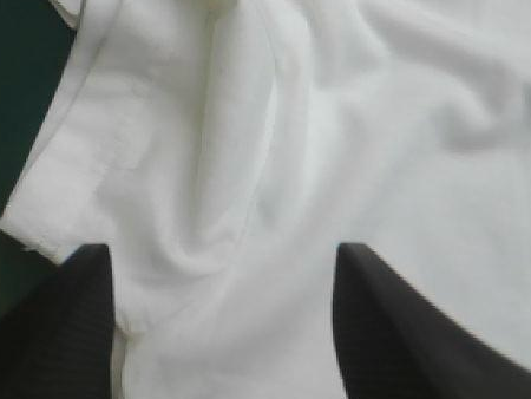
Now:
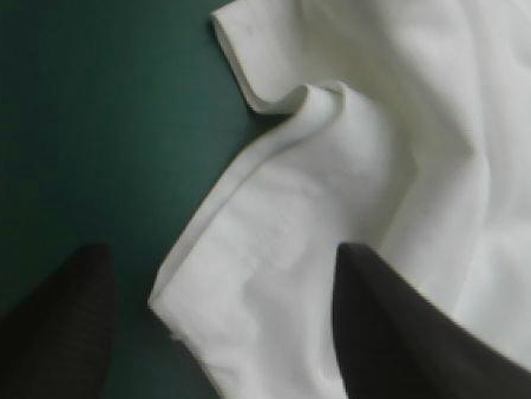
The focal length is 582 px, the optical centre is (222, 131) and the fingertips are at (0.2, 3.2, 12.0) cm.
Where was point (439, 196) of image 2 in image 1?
[231, 54]
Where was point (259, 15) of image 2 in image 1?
out of view
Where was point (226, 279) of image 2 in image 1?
[73, 188]
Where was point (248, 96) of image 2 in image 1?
[64, 16]
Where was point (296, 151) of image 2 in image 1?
[107, 51]
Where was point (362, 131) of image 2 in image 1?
[155, 14]
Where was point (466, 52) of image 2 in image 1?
out of view
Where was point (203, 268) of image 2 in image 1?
[47, 183]
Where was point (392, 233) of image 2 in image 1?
[208, 103]
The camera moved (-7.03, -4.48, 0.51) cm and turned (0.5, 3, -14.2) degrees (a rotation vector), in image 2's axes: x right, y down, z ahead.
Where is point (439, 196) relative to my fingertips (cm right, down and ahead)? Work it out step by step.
Same point in image 1: (231, 54)
Lens distortion: small
Without the rotation = (231, 54) rotated by (-0.5, -3, 14.2) degrees = (219, 60)
Shift in x = 219 − 439 = -220 px
Pixels from centre = 219 − 222 = -3 px
Depth = (focal length × move right − pixels from centre × move ahead) ÷ shift = (582 × (-7.03) − (-3) × 0.51) ÷ (-220) = (-4091.46 − (-1.53)) ÷ (-220) = -4089.93 ÷ (-220) = 18.6 cm
Right of the camera = (x − centre x) × depth ÷ focal length = (439 − 222) × 18.6 ÷ 582 = 6.9 cm
Down from the camera = (y − centre y) × depth ÷ focal length = (196 − 131) × 18.6 ÷ 582 = 2.1 cm
Offset = (right, down, depth) − fingertips = (6.9, 2.1, 18.6) − (0.2, 3.2, 12.0) = (6.7, -1.1, 6.6) cm
Between the fingers? no
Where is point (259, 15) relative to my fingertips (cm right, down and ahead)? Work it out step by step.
Same point in image 1: out of view, so can't triangulate
Depth by eye ≈ 22.0 cm
Right of the camera = (x − centre x) × depth ÷ focal length = (259 − 222) × 22.0 ÷ 582 = 1.4 cm
Down from the camera = (y − centre y) × depth ÷ focal length = (15 − 131) × 22.0 ÷ 582 = -4.4 cm
Offset = (right, down, depth) − fingertips = (1.4, -4.4, 22.0) − (0.2, 3.2, 12.0) = (1.2, -7.6, 10.0) cm
Between the fingers? no
